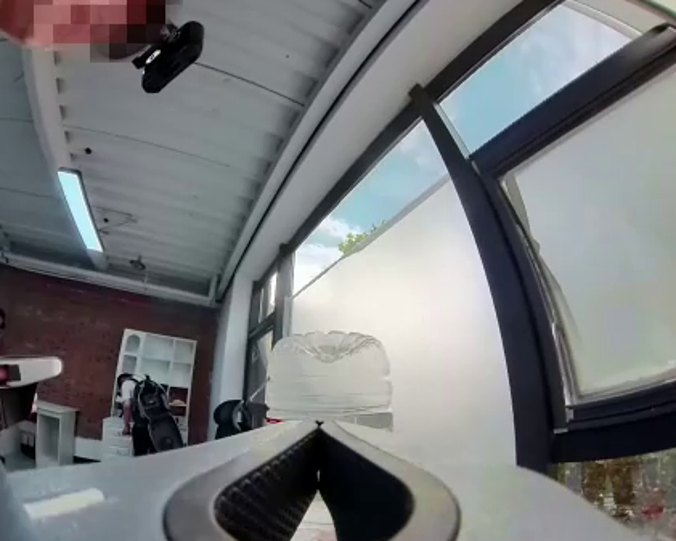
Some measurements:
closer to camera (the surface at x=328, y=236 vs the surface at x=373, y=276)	The surface at x=373, y=276.
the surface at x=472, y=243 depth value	2.5 feet.
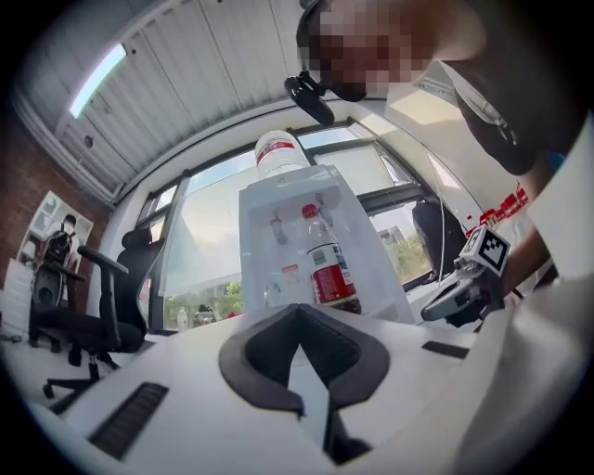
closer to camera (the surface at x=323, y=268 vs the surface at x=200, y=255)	The surface at x=323, y=268.
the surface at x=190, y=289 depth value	3.1 feet.
